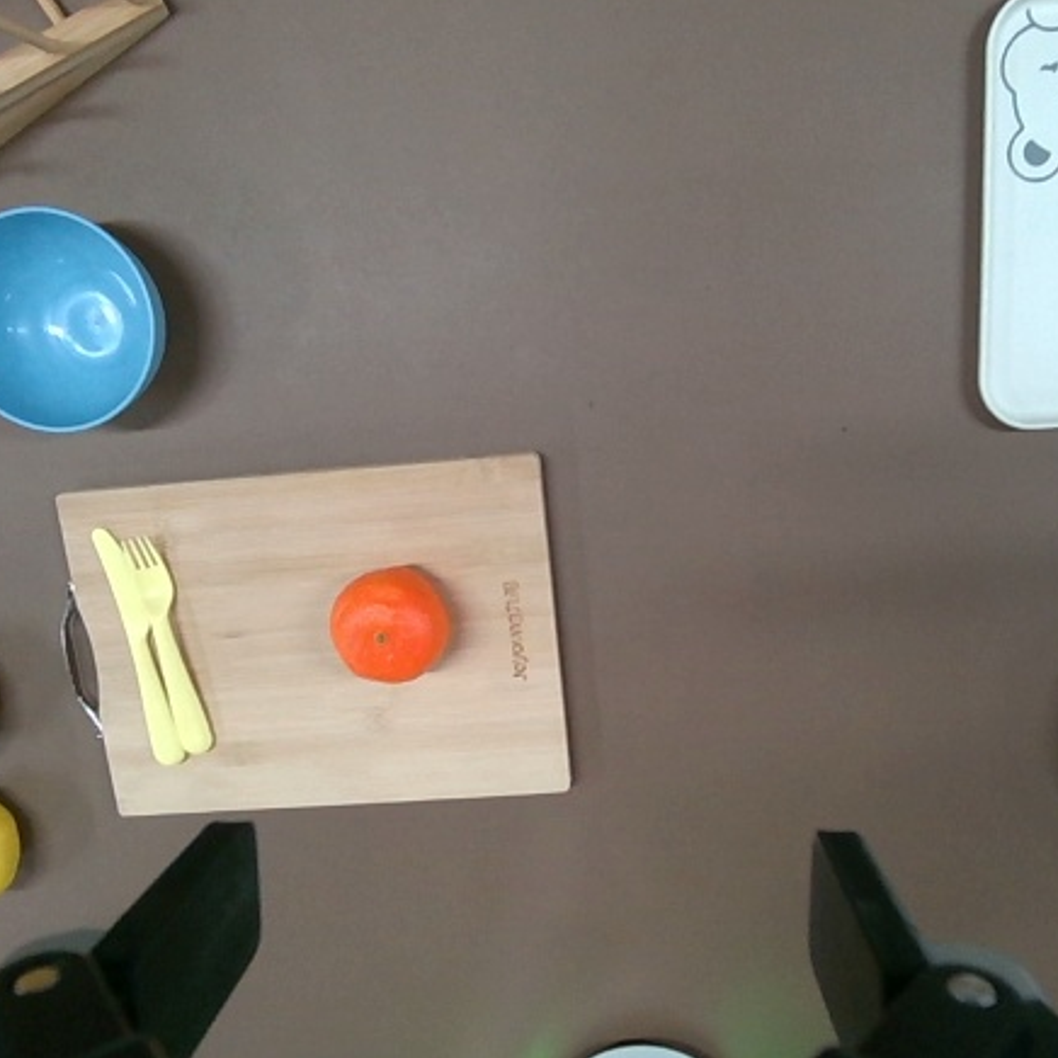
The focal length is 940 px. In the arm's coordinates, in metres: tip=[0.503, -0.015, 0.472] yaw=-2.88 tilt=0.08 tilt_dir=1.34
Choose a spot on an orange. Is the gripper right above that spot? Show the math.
Orange: pixel (389, 619)
Where the gripper would land: (605, 510)
Error right in the picture ≈ -0.132 m
Error up in the picture ≈ -0.058 m
Picture right, in the arm's axes = (cos(yaw), sin(yaw)) = (cos(-2.88), sin(-2.88)) = (-0.966, -0.259)
Picture up, in the arm's axes = (-sin(yaw), cos(yaw)) = (0.259, -0.966)
Move = error right × picture right + error up × picture up = -0.132 × (-0.966, -0.259) + (-0.058) × (0.259, -0.966) = (0.112, 0.090) m
Target = tip + move = (0.503, -0.015) + (0.112, 0.090) = (0.615, 0.075) m
Distance to move = √(0.112² + 0.090²) = 0.144 m
Lined up (within 0.02 m)? 0.144 ≥ 0.02, so no
